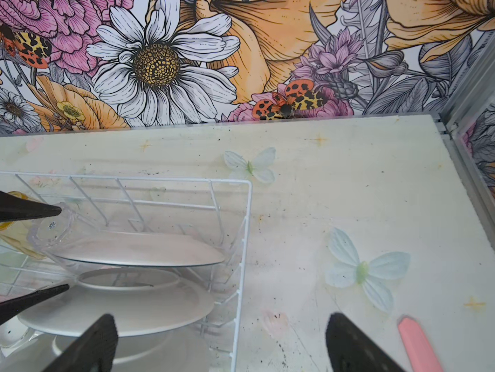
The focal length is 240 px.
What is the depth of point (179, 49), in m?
0.434
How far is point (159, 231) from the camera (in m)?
0.418
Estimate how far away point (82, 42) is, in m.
0.449
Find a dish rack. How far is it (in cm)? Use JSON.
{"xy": [201, 207], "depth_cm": 42.7}
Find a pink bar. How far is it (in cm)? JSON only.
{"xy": [425, 364], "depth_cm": 25.8}
